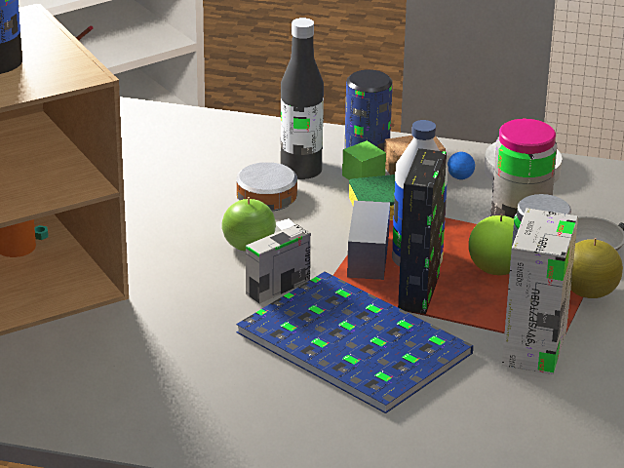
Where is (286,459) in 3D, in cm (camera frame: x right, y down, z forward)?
(-2.9, 25.6, 209.0)

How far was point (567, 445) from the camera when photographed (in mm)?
2120

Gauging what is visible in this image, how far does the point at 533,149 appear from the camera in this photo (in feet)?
7.968

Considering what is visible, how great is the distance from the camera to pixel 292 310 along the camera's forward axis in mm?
2324

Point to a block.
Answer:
(369, 240)

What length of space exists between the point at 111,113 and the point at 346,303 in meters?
0.385

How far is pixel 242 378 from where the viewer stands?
222.1cm

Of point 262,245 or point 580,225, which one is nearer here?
point 262,245

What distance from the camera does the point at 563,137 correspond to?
3.959 metres

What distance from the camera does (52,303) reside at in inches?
92.16

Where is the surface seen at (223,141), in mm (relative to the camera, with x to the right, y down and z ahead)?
(-130, -136, 2722)

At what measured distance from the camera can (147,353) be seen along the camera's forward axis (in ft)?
7.424

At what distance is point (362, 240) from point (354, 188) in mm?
177

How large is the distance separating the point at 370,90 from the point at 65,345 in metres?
0.613

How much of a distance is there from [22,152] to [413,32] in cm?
189.1

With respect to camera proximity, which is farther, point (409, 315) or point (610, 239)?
point (610, 239)

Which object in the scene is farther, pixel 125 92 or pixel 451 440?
pixel 125 92

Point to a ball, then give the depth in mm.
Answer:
[461,165], 2610 mm

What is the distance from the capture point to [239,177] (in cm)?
256.2
